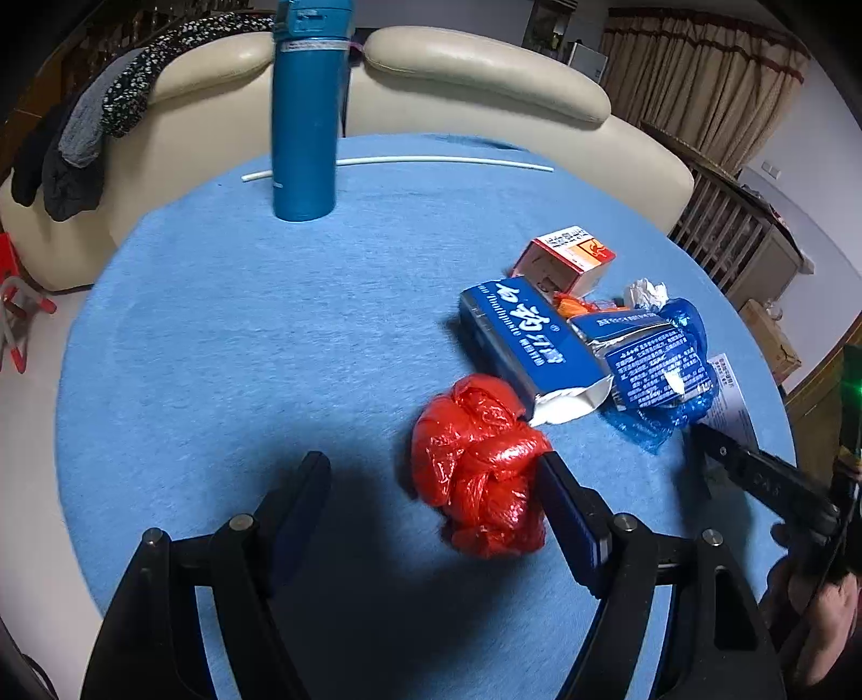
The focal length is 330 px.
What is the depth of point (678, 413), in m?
0.164
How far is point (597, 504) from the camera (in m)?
0.080
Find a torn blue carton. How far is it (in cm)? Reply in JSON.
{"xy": [534, 345], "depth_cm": 16.4}
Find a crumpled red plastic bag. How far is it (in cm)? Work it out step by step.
Position in the image: (480, 474)
Opposite edges: (431, 507), (545, 435)
Span in pixels = sqrt((545 - 431)**2 + (507 - 435)**2) = 135 px
Actual span ~ 5.1 cm
Distance from the camera = focal length * actual span / span in pixels = 330 * 5.1 / 135 = 12.5 cm
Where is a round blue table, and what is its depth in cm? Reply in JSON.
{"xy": [243, 334], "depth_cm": 18.1}
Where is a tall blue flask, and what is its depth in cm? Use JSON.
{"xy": [305, 108], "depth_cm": 18.4}
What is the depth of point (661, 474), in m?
0.175
